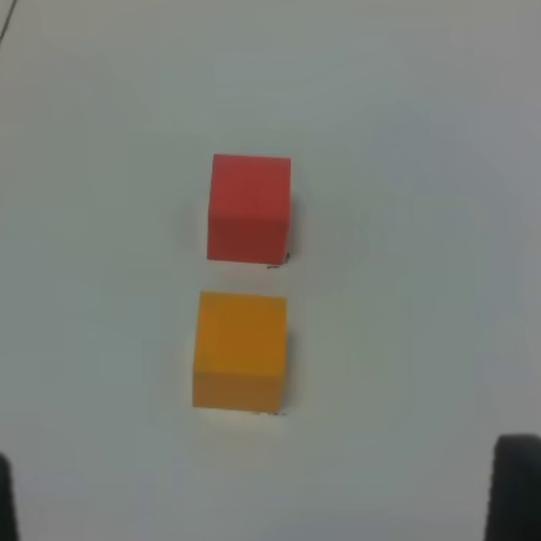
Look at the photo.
> Is the orange block located at <240, 352> thinner than 60 millimetres across? (yes/no)
Yes
> Hey, can you tell me if the red block located at <249, 196> is narrower than 88 millimetres? (yes/no)
Yes
> To get to the red block located at <249, 196>, what vertical direction in the photo does the orange block located at <240, 352> need to move in?
Up
